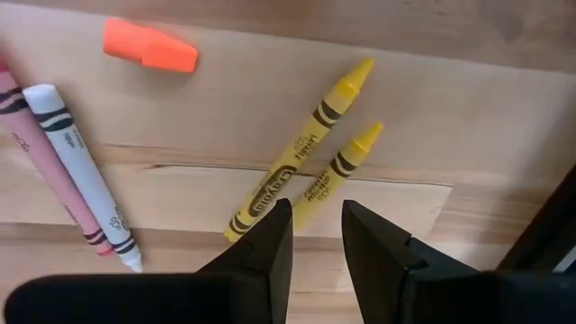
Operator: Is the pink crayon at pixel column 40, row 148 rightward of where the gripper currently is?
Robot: no
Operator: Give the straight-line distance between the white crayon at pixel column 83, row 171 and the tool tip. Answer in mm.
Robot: about 89 millimeters
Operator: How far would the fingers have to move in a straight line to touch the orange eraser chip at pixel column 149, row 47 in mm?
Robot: about 78 millimeters
